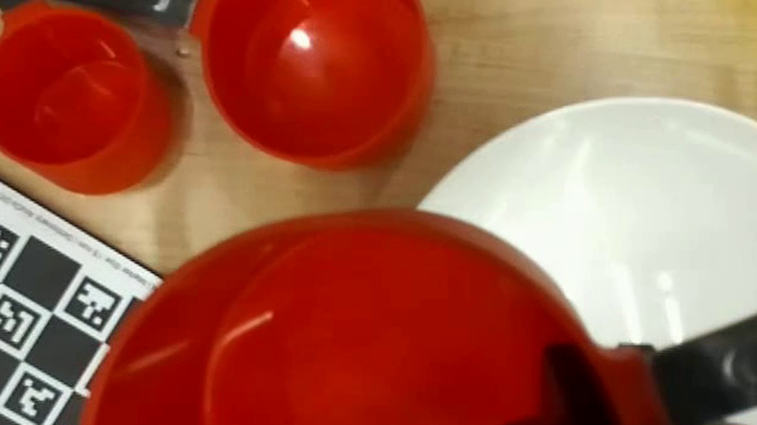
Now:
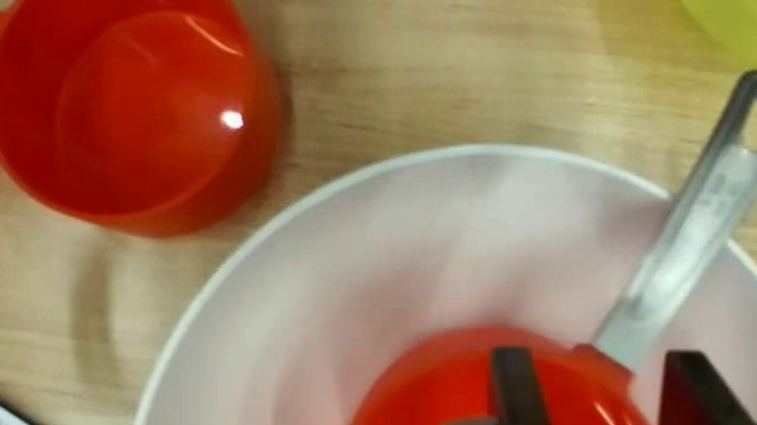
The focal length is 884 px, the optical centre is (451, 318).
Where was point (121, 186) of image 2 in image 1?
[301, 128]
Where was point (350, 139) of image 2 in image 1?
[484, 77]
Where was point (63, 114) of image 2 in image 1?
[251, 70]
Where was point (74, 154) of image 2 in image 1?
[262, 103]
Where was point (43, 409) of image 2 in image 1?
hidden
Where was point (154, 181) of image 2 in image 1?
[328, 122]
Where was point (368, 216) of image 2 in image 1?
[527, 149]
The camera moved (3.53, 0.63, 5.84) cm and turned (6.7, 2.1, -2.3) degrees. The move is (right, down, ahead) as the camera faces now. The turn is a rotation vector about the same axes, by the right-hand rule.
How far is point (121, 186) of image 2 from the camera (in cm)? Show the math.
Match in image 1: (301, 128)
Lens distortion: small
Without the rotation = (301, 128) rotated by (-6.7, -2.1, 2.3) degrees = (276, 227)
Shift in x = 276 - 121 = 155 px
Pixels from centre = 276 - 451 = -175 px
Depth = (focal length * move right - pixels from centre * move ahead) / shift = (884 * 3.53 - (-175) * 5.84) / 155 = (3120.52 - (-1022)) / 155 = 4142.52 / 155 = 26.7 cm
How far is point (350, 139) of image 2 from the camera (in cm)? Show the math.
Match in image 1: (484, 77)
Lens distortion: small
Without the rotation = (484, 77) rotated by (-6.7, -2.1, 2.3) degrees = (459, 186)
Shift in x = 459 - 350 = 109 px
Pixels from centre = 459 - 451 = 8 px
Depth = (focal length * move right - pixels from centre * move ahead) / shift = (884 * 3.53 - 8 * 5.84) / 109 = (3120.52 - 46.72) / 109 = 3073.8 / 109 = 28.2 cm
